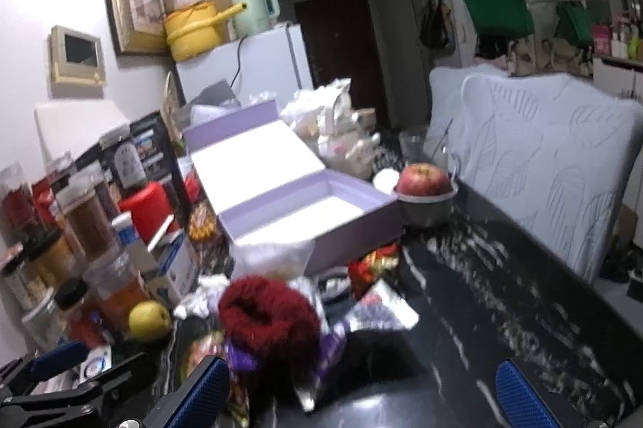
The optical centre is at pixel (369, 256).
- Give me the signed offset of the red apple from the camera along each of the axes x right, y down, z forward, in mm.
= (81, -111, 422)
